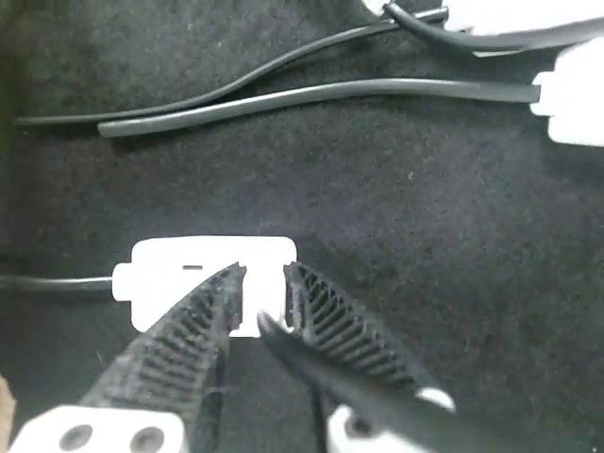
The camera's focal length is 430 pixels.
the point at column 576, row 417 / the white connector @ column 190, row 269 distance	14.1 centimetres.
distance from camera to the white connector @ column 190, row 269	13.1 centimetres.
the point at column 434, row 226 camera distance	13.7 centimetres.
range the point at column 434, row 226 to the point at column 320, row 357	6.5 centimetres.
